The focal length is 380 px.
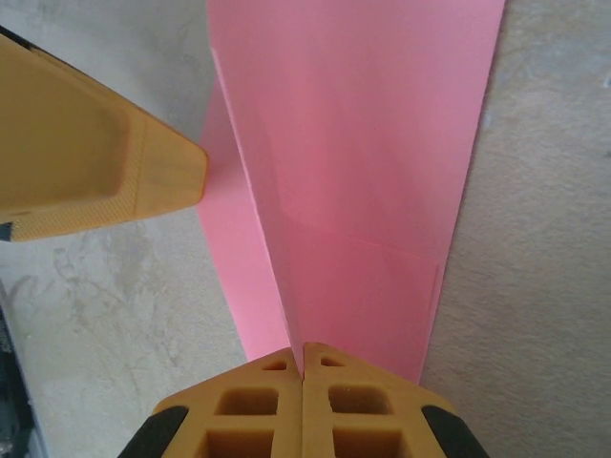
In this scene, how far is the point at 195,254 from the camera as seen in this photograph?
155mm

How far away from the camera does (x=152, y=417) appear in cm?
6.1

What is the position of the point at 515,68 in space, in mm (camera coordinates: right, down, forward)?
(45, -33, 79)

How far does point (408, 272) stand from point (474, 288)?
1.6cm

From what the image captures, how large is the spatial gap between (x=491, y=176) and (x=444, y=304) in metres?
0.031

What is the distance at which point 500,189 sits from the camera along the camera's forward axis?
0.080m

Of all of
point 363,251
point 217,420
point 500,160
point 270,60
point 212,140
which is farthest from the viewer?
point 212,140

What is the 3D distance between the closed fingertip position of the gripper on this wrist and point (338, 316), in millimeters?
18

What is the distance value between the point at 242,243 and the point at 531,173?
9.1 centimetres

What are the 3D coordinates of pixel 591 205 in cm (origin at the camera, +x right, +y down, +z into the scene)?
(5.4, -0.4, 7.0)

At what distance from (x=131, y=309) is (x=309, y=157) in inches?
5.31

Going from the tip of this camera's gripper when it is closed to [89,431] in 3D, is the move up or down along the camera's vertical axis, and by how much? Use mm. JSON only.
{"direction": "down", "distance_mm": 93}

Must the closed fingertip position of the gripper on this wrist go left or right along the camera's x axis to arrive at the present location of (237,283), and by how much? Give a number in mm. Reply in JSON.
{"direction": "left", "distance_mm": 25}

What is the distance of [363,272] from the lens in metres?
0.104

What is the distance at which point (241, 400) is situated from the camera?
73 millimetres

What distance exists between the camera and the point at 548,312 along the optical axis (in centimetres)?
7.5

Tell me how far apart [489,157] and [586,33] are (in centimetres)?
2.7

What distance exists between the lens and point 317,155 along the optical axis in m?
0.114

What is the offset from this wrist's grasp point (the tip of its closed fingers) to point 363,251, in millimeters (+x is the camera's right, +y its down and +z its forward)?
(16, -27, 10)

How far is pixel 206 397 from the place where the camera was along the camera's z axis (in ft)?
0.217

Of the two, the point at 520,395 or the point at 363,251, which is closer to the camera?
the point at 520,395

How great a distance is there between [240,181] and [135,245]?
86 mm

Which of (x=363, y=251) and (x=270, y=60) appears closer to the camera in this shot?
(x=363, y=251)

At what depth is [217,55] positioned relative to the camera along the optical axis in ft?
0.462

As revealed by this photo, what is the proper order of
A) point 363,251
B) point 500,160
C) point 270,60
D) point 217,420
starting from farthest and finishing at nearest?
1. point 270,60
2. point 363,251
3. point 500,160
4. point 217,420

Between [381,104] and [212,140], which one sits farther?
[212,140]

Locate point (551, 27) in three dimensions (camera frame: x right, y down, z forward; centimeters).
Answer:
(4.9, -4.0, 7.4)
